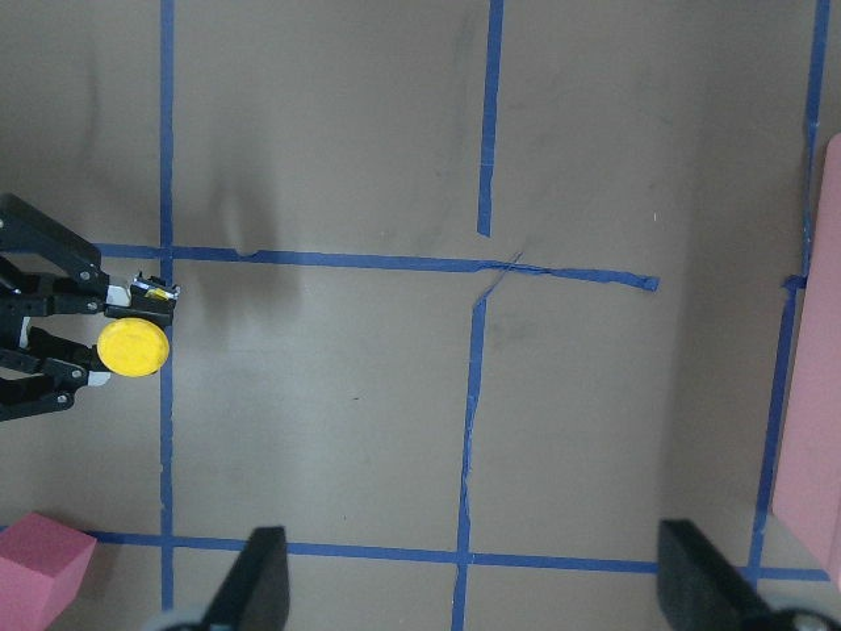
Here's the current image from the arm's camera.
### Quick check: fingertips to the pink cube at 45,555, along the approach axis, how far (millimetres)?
286mm.

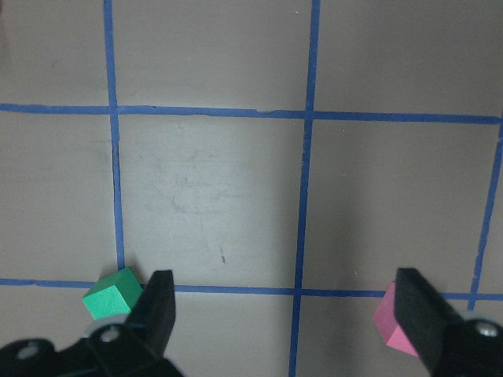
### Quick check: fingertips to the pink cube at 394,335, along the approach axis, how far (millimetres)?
260mm.

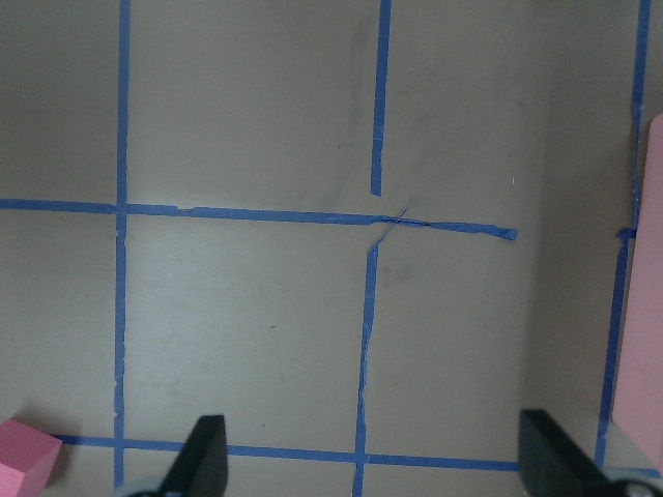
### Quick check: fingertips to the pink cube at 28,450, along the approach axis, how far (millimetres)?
277mm.

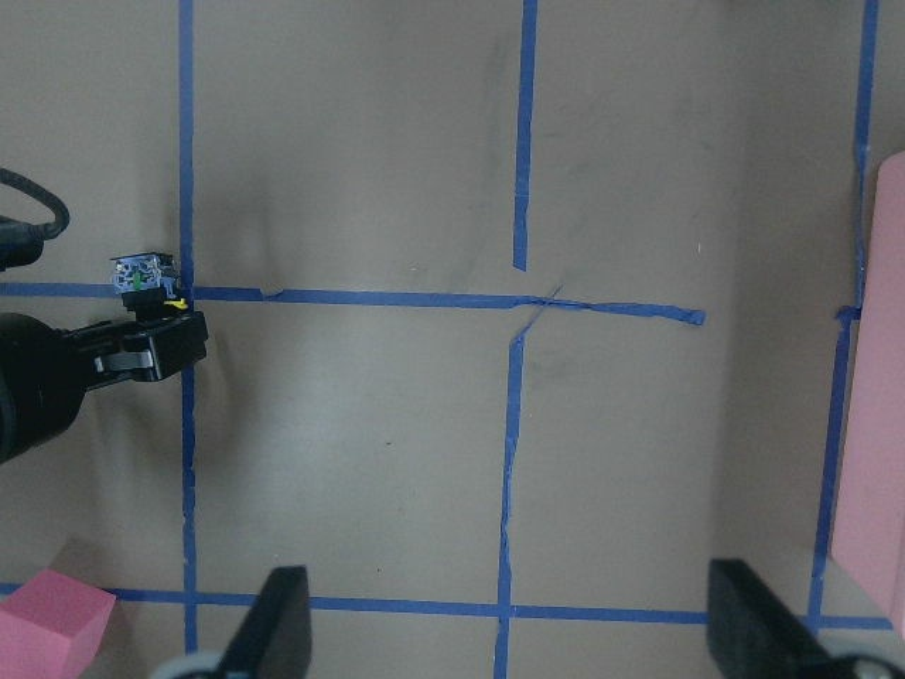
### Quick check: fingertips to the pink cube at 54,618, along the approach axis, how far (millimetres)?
286mm.

